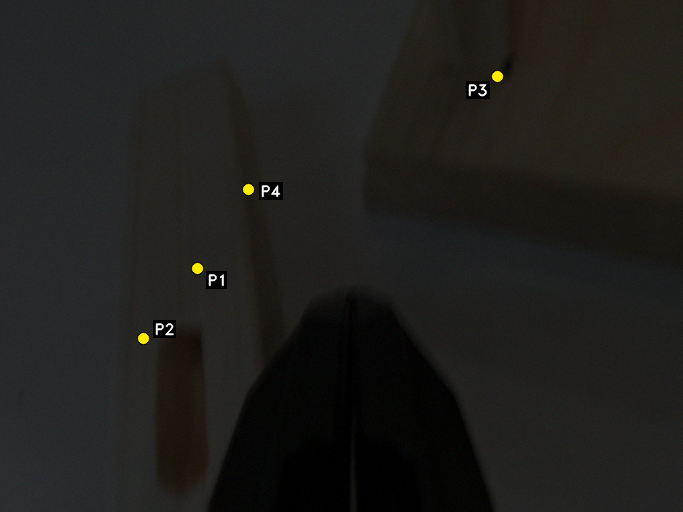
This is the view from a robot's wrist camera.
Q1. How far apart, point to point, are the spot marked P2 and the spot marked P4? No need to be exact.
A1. 2 inches

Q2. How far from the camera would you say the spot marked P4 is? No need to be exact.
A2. 4 inches

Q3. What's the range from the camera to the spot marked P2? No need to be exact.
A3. 4 inches

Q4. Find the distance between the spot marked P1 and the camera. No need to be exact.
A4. 4 inches

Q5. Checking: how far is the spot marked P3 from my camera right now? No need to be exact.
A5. 4 inches

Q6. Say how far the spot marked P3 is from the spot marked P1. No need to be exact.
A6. 4 inches

